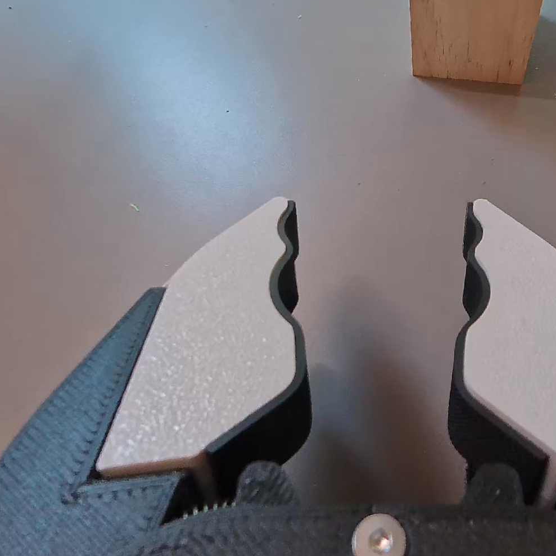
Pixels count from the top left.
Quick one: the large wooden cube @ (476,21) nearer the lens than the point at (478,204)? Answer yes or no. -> no
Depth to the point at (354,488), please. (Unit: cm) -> 14.4cm
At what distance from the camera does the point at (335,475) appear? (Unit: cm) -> 14.7cm
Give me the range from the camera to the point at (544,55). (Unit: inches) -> 7.0in
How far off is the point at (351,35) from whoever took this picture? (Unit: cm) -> 21.6cm
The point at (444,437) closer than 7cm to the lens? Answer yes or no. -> no
